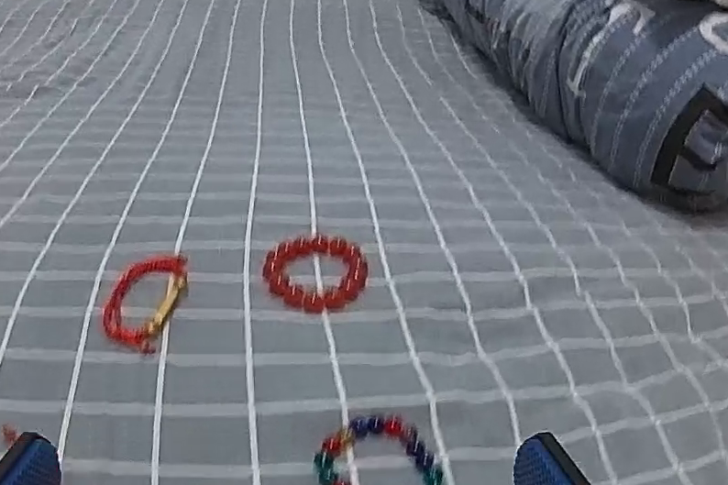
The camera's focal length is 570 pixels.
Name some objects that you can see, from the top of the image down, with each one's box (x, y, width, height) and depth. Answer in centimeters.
- red bead bracelet: [263, 234, 106, 80]; 38.8 cm
- red string bracelet: [103, 255, 84, 99]; 32.3 cm

